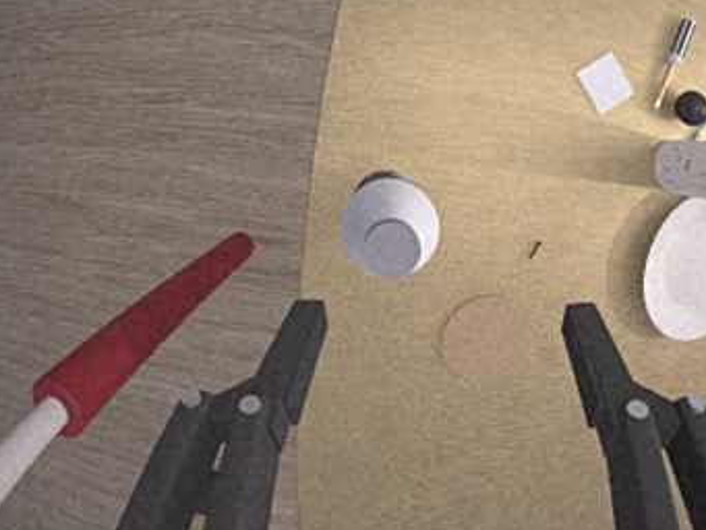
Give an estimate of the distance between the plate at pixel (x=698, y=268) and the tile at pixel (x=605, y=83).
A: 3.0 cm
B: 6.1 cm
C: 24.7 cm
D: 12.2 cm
C
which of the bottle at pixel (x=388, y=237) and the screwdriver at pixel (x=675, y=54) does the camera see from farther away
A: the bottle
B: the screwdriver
B
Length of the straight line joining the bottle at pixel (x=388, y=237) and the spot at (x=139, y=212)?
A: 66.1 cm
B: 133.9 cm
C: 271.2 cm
B
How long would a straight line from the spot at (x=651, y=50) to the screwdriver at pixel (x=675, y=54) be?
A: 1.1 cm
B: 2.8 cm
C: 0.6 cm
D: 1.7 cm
B
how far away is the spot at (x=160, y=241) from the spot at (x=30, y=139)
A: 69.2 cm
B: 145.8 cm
A
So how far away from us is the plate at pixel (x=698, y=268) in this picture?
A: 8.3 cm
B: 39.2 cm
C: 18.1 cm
B
